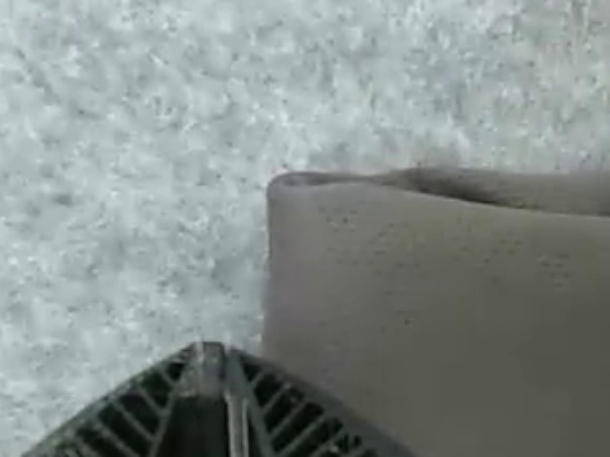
> What is the depth value of pixel (386, 364), in cm? Just the number.
13.9
> What depth would a depth sensor at the camera report for pixel (409, 315), in cm? Just the number.
13.8
> how far is pixel (4, 346) from pixel (100, 215) in real life
(Unit: cm) Just the number.
2.5
> what depth is pixel (24, 182) at
(Unit: cm) Just the number.
13.7
> Estimate, in the real 3D scene, the distance from pixel (386, 364) to pixel (24, 182). (Unit: cm) Just the number.
6.3
> Compute the depth of pixel (100, 215) in camera coordinates. (Unit: cm) Just the number.
13.8
